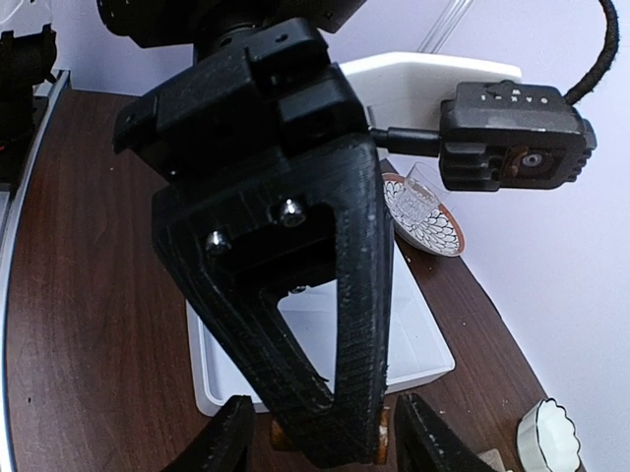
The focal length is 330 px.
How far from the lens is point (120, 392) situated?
0.204 metres

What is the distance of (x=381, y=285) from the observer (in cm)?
7.5

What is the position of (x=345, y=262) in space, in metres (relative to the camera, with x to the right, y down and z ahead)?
(0.006, 0.007, 0.075)

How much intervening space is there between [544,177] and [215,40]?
0.467ft

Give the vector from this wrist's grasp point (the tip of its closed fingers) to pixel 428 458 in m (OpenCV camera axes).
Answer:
(0.022, -0.005, -0.033)

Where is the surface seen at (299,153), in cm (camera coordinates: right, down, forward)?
(-0.5, -2.0, 8.2)

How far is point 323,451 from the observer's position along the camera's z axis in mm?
69

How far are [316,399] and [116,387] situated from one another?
0.218 meters

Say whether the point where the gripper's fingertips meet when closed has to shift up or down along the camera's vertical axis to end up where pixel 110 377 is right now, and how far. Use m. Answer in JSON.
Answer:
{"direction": "down", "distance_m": 0.057}

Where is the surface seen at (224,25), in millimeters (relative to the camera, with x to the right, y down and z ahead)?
(-41, -90, 121)

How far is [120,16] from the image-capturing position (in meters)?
0.121

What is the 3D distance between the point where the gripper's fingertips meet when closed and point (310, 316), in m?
0.258

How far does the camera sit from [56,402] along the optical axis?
0.555 feet

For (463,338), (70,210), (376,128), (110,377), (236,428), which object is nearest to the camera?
(236,428)

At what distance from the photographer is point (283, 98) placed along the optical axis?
77 millimetres

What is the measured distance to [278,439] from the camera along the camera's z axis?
0.076 metres

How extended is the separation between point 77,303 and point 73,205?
120mm

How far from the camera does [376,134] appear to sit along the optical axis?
10.9cm

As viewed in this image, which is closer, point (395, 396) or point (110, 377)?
point (110, 377)

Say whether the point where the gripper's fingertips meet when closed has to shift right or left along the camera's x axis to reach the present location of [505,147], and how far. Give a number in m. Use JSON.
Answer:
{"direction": "right", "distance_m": 0.056}

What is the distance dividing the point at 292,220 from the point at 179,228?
0.102ft

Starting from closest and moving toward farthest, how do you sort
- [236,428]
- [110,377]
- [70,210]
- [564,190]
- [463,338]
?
[236,428]
[110,377]
[70,210]
[463,338]
[564,190]

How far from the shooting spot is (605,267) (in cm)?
42.7

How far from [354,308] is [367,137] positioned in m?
0.041

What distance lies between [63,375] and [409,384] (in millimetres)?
326

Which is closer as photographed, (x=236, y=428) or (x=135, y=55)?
(x=236, y=428)

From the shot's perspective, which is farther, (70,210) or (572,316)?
(572,316)
